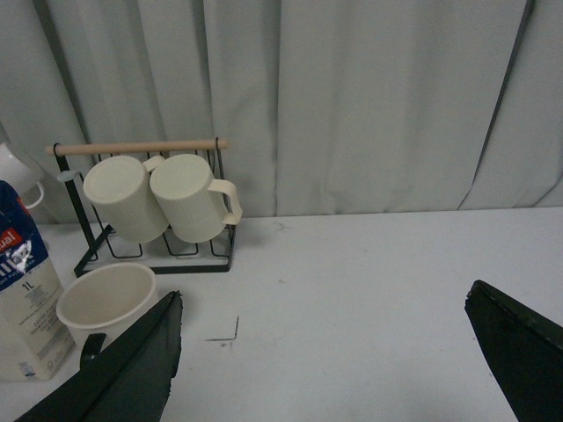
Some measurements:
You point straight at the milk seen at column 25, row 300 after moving 9.7 inches to the left and 6.3 inches down.
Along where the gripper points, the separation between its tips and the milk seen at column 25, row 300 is 6.4 inches.
